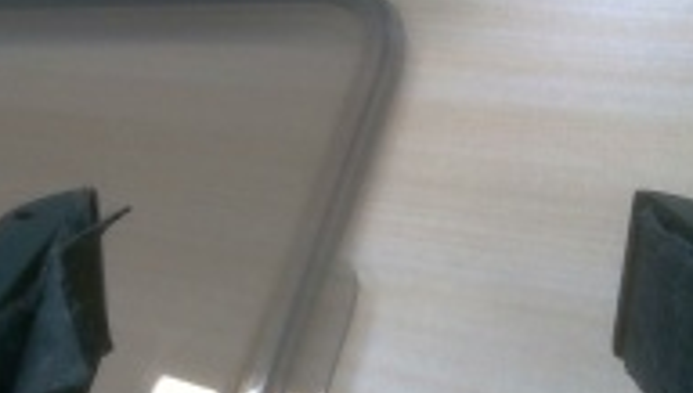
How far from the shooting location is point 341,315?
0.587ft

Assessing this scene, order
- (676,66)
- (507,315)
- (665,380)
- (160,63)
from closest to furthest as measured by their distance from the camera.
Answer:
1. (665,380)
2. (507,315)
3. (676,66)
4. (160,63)

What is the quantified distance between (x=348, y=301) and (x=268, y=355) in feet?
0.072

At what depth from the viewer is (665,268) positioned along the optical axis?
0.300 feet

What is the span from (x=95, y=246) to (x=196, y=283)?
0.344ft

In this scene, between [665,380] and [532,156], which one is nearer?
[665,380]

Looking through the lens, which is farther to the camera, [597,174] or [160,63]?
[160,63]

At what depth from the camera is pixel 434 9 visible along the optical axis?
9.19 inches

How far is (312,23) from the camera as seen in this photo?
0.799ft

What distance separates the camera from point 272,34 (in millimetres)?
245

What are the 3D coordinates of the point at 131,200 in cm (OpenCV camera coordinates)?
(-6.0, 0.1, 21.6)

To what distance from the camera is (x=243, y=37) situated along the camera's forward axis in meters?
0.247

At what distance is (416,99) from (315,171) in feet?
0.112

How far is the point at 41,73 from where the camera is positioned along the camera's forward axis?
0.262 meters

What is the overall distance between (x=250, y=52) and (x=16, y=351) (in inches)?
7.09

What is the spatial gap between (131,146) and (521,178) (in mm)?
113

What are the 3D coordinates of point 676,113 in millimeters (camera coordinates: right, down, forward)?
(78, -20, 191)

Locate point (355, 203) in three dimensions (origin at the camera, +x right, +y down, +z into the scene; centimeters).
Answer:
(0.2, 0.2, 19.7)

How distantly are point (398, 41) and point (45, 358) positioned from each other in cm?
17.1

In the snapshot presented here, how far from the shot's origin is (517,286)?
173 millimetres

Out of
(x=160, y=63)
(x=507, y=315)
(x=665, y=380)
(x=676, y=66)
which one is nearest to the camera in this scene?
(x=665, y=380)

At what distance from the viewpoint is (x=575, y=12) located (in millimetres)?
219

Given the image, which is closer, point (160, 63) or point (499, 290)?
point (499, 290)
